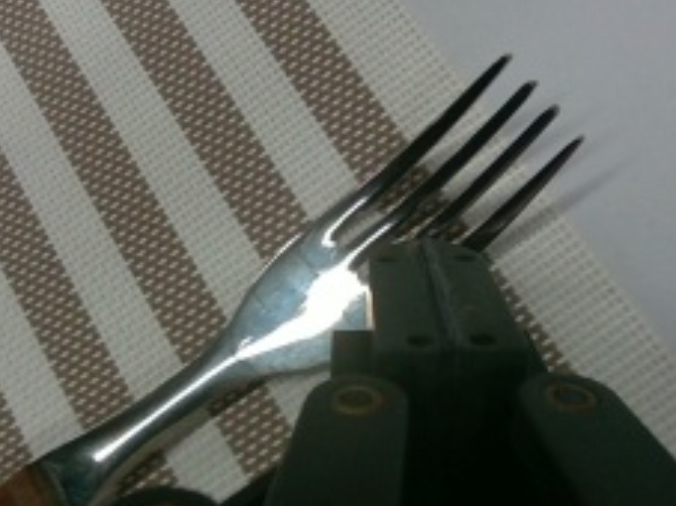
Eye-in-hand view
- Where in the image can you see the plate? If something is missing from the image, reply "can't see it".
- can't see it
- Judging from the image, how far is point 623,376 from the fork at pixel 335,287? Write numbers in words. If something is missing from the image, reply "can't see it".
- five centimetres
